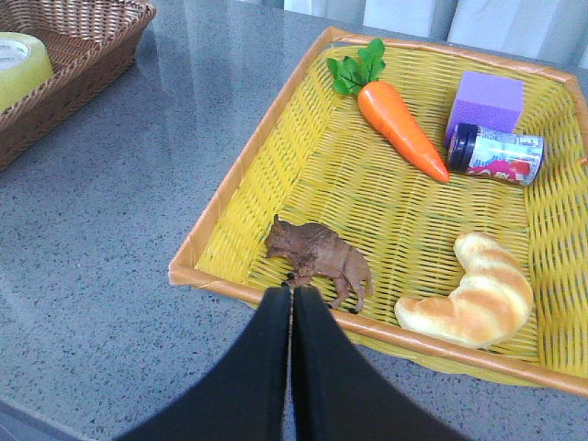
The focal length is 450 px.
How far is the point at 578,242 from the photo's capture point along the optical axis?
34.8 cm

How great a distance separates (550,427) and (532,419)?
0.012 metres

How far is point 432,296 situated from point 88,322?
0.848 feet

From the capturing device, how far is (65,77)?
0.451 metres

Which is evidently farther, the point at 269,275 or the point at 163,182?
the point at 163,182

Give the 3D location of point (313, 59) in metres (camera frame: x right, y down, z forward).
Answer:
(0.024, -0.163, 0.490)

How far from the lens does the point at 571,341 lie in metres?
0.297

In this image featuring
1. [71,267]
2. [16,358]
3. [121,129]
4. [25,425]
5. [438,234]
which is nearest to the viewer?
[25,425]

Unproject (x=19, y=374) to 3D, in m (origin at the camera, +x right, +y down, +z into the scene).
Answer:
(-0.184, 0.111, 0.309)

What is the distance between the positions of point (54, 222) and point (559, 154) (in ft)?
1.528

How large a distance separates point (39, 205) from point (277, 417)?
413 mm

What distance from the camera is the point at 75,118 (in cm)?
49.8

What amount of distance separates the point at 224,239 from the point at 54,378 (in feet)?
0.480

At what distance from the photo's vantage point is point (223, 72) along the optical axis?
1.917 ft

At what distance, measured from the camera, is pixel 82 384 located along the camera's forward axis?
306 mm

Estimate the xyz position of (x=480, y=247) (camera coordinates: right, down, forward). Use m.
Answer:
(0.145, 0.029, 0.350)

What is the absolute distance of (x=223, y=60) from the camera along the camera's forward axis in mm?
606

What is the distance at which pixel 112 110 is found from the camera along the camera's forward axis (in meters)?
0.510

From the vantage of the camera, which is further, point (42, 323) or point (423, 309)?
point (42, 323)

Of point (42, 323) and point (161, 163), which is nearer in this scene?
point (42, 323)

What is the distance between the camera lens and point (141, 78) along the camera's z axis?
562mm

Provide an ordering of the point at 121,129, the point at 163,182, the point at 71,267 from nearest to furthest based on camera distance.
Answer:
the point at 71,267
the point at 163,182
the point at 121,129

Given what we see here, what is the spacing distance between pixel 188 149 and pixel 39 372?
0.809 feet
